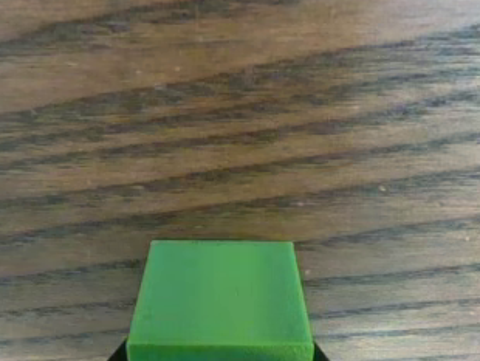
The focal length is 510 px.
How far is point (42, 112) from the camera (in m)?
0.082
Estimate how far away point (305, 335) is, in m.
0.074
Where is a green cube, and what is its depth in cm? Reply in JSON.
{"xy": [220, 349], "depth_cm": 7.2}
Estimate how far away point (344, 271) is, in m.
0.096
